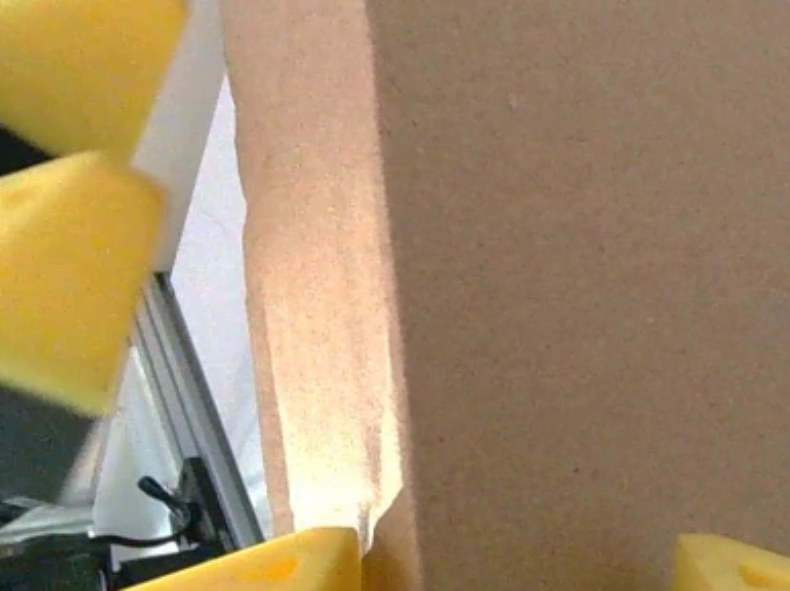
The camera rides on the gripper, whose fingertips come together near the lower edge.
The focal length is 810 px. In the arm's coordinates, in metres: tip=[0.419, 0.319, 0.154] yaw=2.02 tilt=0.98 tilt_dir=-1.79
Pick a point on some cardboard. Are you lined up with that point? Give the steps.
Cardboard: at (620, 243)
Spot straight below the gripper: (520, 567)
Gap right in the image ≈ 0.002 m
Gap up in the image ≈ 0.039 m
Image right, in the arm's axes = (cos(yaw), sin(yaw)) = (cos(2.02), sin(2.02)) = (-0.434, 0.901)
Image up, in the arm's axes = (-sin(yaw), cos(yaw)) = (-0.901, -0.434)
Move = gap right × image right + gap up × image up = 0.002 × (-0.434, 0.901) + 0.039 × (-0.901, -0.434) = (-0.036, -0.015) m
Target = tip + move = (0.419, 0.319) + (-0.036, -0.015) = (0.383, 0.304) m
Length of the move = √((-0.036)² + (-0.015)²) = 0.039 m
Lined up (within 0.02 m)? 0.039 ≥ 0.02, so no
